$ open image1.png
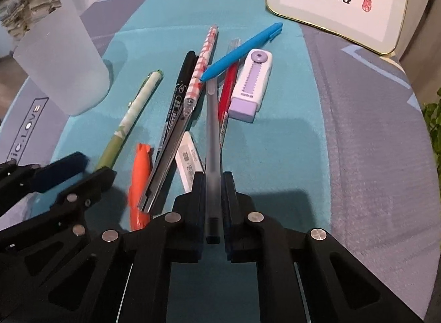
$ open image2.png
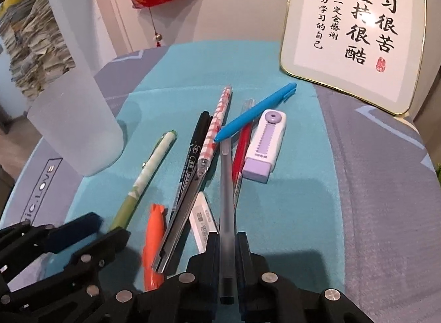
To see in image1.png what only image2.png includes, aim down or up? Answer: Up.
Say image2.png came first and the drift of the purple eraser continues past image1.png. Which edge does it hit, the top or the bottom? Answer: The top.
